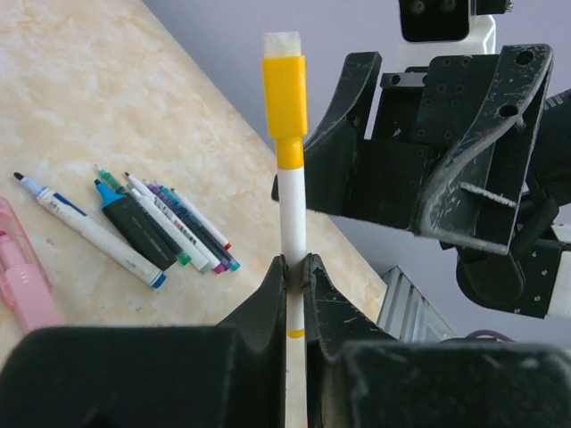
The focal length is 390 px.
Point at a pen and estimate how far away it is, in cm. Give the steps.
Location: (52, 201)
Opposite edges: (14, 173), (161, 283)
Size in pixels = sqrt((161 - 14)**2 + (283 - 173)**2) = 184 px
Real size ~ 13.9 cm
Depth = focal length * real size / size in pixels = 390 * 13.9 / 184 = 29.5 cm
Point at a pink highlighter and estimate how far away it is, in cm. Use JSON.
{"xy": [15, 263], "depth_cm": 25.3}
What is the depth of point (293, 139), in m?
0.123
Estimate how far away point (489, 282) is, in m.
0.270
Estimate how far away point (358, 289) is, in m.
0.555
